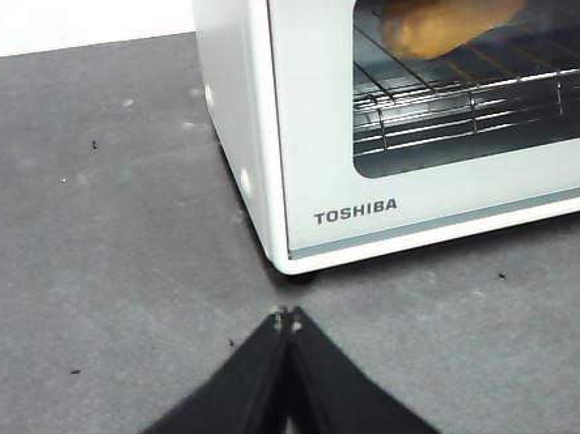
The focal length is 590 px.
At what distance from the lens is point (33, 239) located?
14.46 inches

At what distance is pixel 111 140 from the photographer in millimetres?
474

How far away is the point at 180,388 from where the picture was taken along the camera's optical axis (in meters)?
0.266

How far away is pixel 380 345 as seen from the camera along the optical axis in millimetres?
279

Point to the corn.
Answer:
(452, 9)

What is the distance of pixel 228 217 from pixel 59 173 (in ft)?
0.484

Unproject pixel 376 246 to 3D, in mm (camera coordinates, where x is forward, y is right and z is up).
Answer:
(289, 42, -14)

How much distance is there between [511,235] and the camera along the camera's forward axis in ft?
1.122

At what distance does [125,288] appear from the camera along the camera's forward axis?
324 mm

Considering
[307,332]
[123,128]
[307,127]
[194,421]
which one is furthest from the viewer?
[123,128]

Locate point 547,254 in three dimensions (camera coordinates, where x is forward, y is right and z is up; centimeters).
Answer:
(32.7, 14.1, -2.0)

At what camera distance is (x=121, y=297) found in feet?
1.044

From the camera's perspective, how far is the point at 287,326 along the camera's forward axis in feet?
0.387

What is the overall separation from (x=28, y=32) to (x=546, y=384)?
634 mm

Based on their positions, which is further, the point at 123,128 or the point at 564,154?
the point at 123,128

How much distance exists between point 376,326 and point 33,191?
0.265 metres

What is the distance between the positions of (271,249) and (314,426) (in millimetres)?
191

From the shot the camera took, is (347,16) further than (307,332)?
Yes
